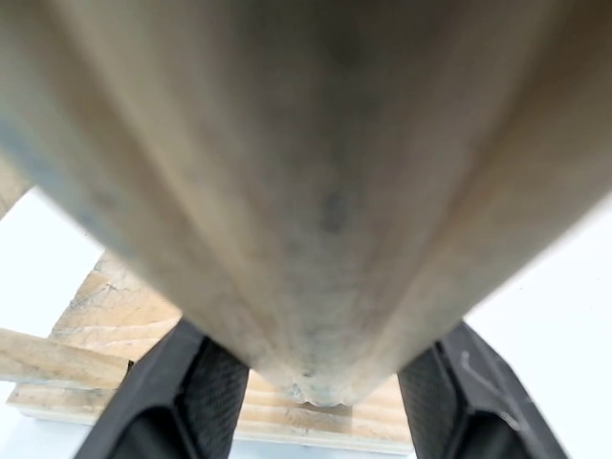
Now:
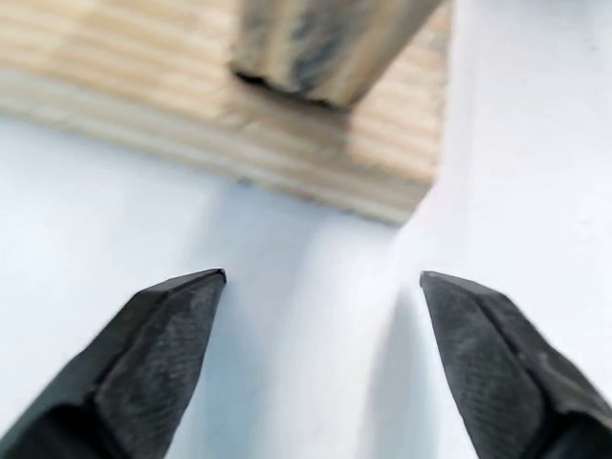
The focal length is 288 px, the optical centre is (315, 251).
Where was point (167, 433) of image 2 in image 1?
on the gripper
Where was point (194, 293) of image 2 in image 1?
on the gripper
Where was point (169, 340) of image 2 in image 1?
on the gripper
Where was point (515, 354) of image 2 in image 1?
on the gripper
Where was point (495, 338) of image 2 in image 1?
on the gripper
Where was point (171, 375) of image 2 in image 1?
on the gripper
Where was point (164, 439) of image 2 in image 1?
on the gripper
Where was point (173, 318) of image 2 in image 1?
on the gripper
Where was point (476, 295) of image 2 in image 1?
on the gripper
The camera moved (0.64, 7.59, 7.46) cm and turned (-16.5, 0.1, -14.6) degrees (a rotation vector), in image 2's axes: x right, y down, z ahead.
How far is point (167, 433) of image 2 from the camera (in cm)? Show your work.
Match in image 1: it moves with the camera, so can't triangulate
Estimated depth ≈ 6.5 cm
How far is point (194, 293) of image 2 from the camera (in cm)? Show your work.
Match in image 1: it moves with the camera, so can't triangulate
Estimated depth ≈ 7.6 cm
